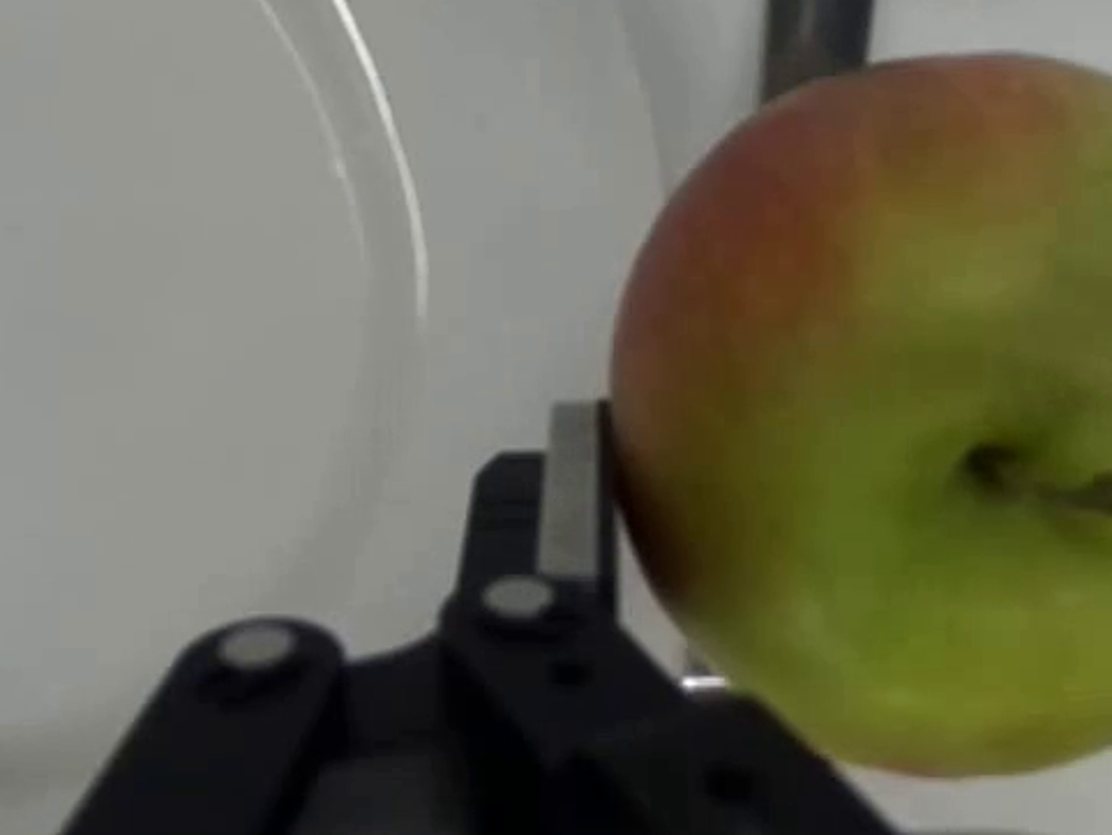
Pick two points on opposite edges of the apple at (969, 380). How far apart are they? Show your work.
Actual span: about 6.4 cm
Edges: (957, 59), (984, 771)
Span in the image = sqrt((984 - 957)^2 + (771 - 59)^2) = 713 px
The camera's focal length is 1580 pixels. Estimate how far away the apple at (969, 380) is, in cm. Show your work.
Distance = focal length * actual span / span in the image = 1580 * 6.4 / 713 = 14.2 cm
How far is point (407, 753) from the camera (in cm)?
11.3
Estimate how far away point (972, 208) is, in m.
0.135
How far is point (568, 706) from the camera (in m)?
0.106
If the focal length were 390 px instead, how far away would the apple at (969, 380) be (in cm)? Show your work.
Distance = focal length * actual span / span in the image = 390 * 6.4 / 713 = 3.5 cm
